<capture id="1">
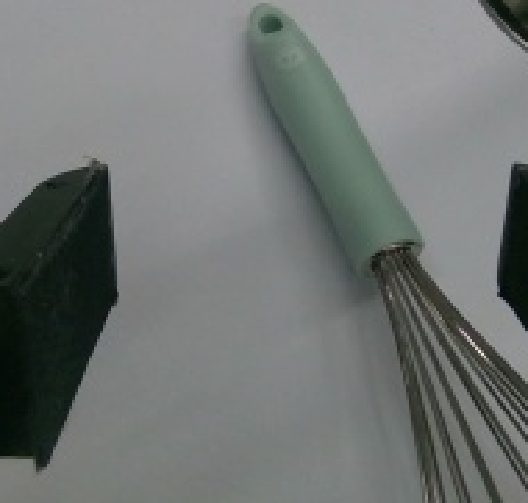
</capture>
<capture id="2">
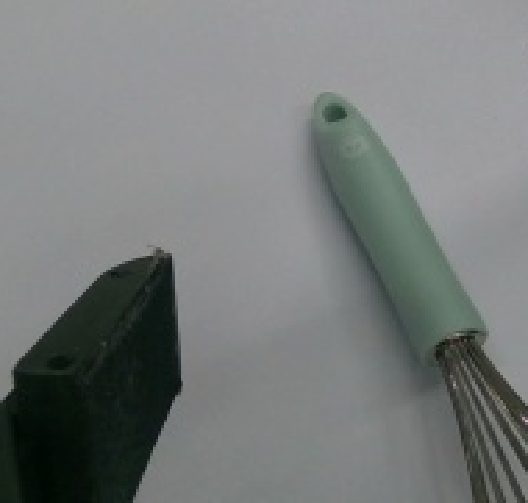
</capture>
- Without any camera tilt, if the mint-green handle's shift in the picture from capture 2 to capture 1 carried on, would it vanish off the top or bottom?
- Top.
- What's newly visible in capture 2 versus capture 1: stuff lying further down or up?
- Up.
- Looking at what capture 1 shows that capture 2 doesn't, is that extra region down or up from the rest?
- Down.
